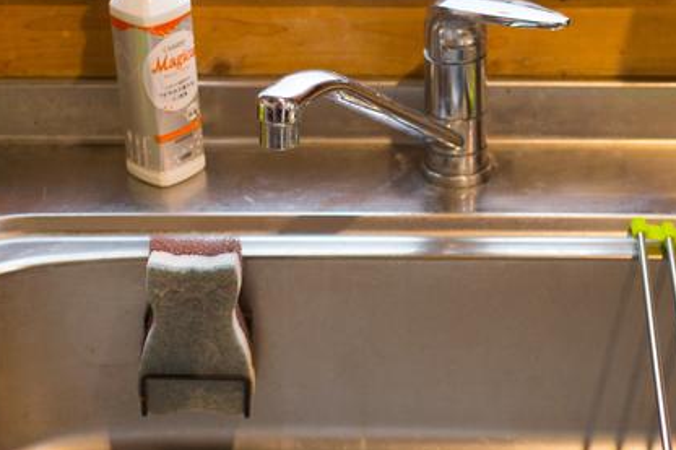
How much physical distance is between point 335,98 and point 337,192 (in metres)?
0.14

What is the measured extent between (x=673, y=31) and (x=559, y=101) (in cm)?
12

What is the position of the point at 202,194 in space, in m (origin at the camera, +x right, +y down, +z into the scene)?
(-0.11, -0.03, 1.32)

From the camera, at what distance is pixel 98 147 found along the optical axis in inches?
55.3

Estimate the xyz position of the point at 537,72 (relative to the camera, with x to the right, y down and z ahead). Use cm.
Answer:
(18, -14, 137)

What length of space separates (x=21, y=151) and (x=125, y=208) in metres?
0.16

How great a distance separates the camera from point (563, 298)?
1.24 meters

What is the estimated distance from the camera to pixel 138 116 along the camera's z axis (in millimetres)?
1299

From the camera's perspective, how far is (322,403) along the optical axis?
51.1 inches

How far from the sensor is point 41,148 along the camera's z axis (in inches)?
55.4

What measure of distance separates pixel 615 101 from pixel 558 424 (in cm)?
29

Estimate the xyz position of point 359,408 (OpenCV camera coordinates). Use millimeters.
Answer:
(18, 153, 1297)

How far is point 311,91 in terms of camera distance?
3.76 ft

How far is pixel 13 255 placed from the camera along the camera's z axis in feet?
4.12

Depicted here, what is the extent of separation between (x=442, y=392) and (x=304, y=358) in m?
0.12

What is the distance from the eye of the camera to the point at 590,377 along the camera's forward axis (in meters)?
1.27

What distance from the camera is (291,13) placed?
53.4 inches

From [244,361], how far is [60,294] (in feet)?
0.52
